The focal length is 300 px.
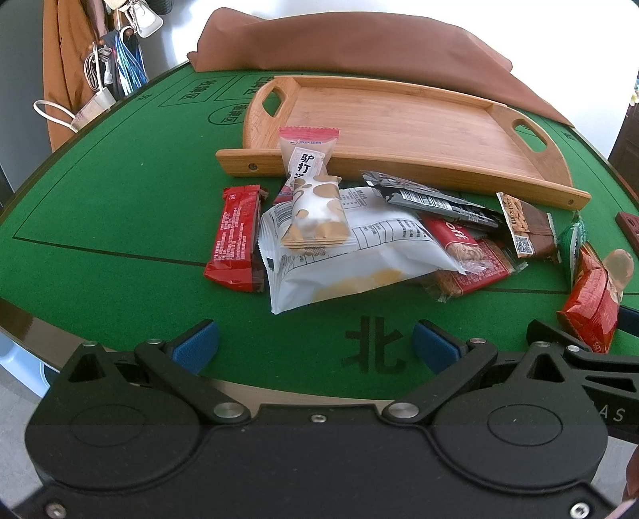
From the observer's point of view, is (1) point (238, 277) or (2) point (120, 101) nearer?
(1) point (238, 277)

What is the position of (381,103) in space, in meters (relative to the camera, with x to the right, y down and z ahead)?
(0.085, -0.201, 0.362)

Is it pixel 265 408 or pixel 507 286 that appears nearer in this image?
pixel 265 408

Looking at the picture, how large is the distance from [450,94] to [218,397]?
1.598 ft

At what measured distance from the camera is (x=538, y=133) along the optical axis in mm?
288

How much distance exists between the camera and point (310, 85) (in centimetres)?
40.3

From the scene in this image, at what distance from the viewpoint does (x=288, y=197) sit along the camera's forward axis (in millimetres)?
213

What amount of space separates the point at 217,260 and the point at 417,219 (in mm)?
121

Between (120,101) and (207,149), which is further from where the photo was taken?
(120,101)

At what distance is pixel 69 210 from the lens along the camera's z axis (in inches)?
9.29

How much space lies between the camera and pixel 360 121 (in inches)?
12.50

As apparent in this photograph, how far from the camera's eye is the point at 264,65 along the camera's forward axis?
51.5cm

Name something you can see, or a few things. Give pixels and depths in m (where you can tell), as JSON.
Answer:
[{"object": "gold-spotted packet", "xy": [316, 212], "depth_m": 0.143}, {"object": "empty bamboo tray", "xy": [403, 124], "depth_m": 0.319}, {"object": "big white packet", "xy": [352, 256], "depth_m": 0.145}, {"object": "coat", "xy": [72, 60]}, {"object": "red bar", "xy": [236, 240], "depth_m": 0.183}]

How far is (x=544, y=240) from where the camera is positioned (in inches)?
7.37

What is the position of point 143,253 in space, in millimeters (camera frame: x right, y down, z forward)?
(-130, 1, 195)

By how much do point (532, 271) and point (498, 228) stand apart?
0.04 meters

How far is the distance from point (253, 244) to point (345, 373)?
94 millimetres

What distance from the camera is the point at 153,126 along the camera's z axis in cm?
35.7
